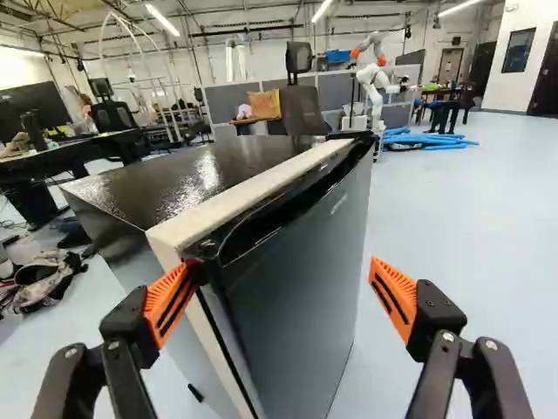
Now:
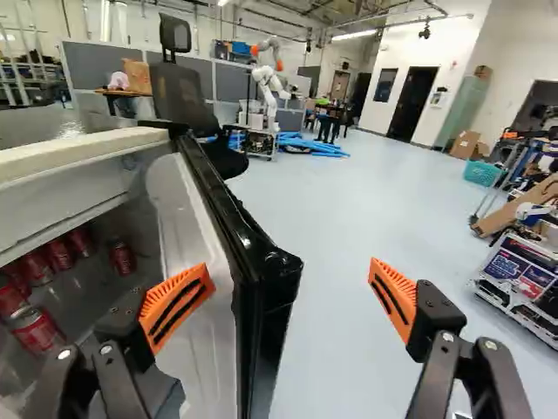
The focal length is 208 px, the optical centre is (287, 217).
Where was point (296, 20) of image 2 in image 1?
[392, 10]
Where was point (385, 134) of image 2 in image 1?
[525, 112]
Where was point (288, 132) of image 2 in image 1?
[393, 128]
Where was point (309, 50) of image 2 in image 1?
[408, 36]
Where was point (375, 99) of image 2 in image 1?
[504, 70]
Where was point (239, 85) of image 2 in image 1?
[343, 91]
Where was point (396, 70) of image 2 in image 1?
[533, 29]
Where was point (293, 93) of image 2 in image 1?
[403, 85]
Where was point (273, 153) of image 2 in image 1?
[379, 153]
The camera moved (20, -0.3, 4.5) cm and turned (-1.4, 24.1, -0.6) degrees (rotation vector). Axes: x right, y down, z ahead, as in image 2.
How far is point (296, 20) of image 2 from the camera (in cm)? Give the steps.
Match in image 1: (392, 10)
Lens distortion: too large to triangulate
Depth by eye ~ 674.2 cm
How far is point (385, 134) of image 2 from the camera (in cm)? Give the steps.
Match in image 1: (525, 112)
Lens distortion: too large to triangulate
Depth by eye ~ 694.1 cm
